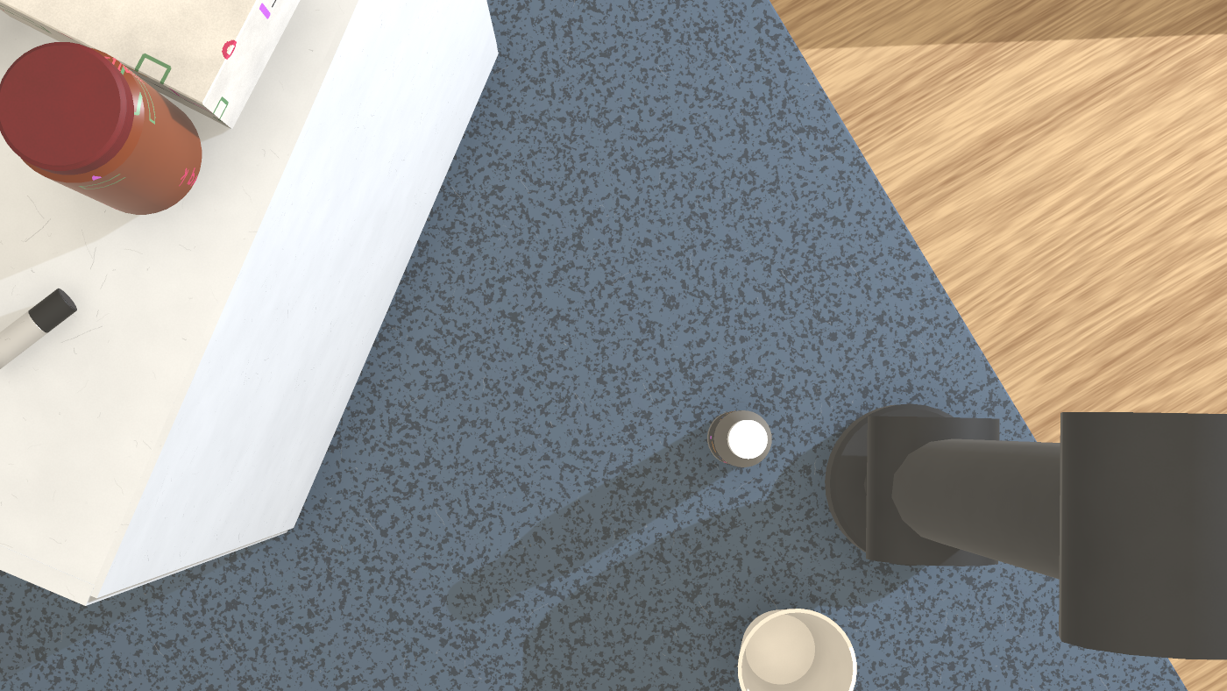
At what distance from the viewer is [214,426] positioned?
87.7 centimetres

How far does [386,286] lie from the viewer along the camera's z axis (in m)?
1.27

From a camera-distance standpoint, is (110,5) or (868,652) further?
(868,652)

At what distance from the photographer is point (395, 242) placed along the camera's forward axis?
1220 mm

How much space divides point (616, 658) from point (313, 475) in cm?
29.5

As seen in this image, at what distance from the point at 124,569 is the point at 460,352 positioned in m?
0.54

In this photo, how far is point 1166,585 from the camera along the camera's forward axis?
704 millimetres

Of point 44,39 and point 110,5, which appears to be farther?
point 44,39

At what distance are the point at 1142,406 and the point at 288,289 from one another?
1.38 metres

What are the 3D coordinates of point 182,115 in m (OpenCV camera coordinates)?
(-0.211, -0.113, 0.769)

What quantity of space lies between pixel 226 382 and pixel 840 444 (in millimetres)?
592

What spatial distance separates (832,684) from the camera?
124.4 cm

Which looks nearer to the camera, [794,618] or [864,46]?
[794,618]

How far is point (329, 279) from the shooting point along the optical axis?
3.355ft

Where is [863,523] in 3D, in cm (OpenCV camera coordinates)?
(20.5, 14.5, 128.6)

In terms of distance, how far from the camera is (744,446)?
3.960 ft

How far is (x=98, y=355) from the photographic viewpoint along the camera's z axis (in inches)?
31.02
